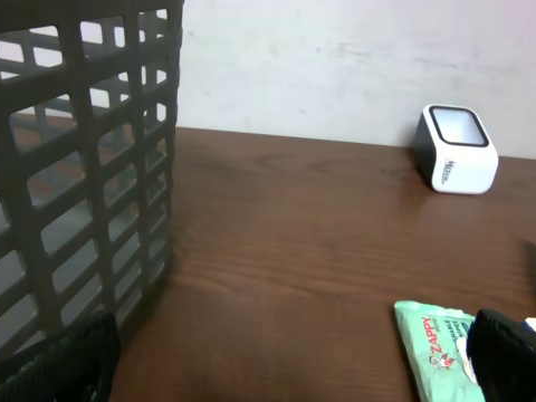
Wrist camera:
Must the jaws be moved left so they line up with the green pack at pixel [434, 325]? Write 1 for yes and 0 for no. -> 0
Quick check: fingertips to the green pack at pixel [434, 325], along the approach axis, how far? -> Approximately 13.6 centimetres.
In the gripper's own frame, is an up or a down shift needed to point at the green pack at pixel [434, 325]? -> Down.
